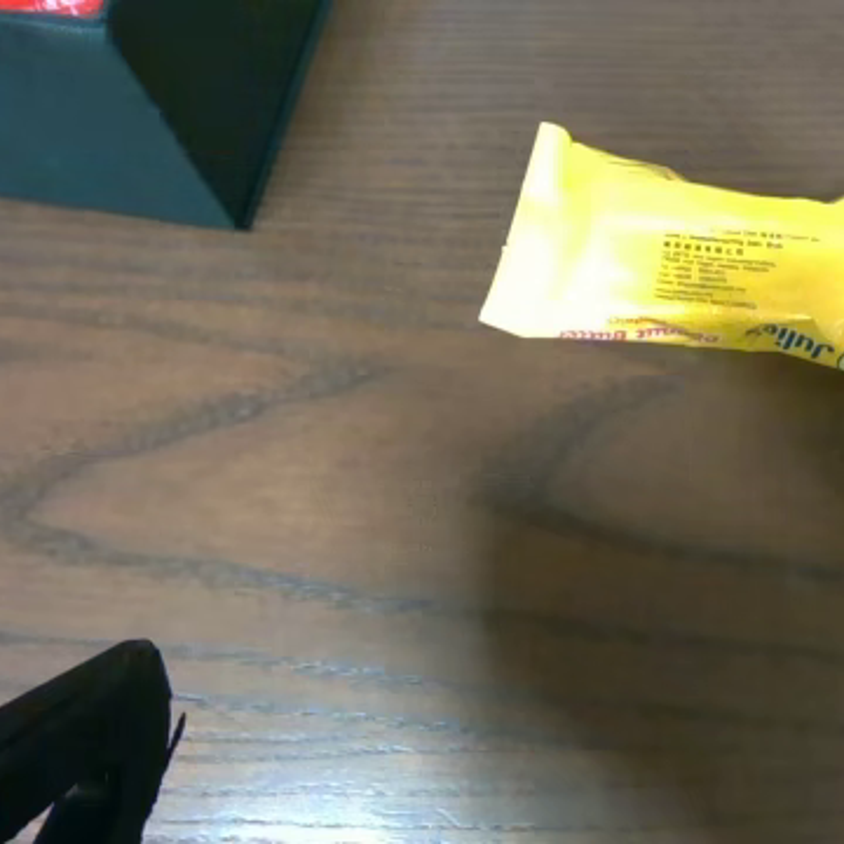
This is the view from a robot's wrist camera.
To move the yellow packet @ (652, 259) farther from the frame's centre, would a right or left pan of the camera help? left
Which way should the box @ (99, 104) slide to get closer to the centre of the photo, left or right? right
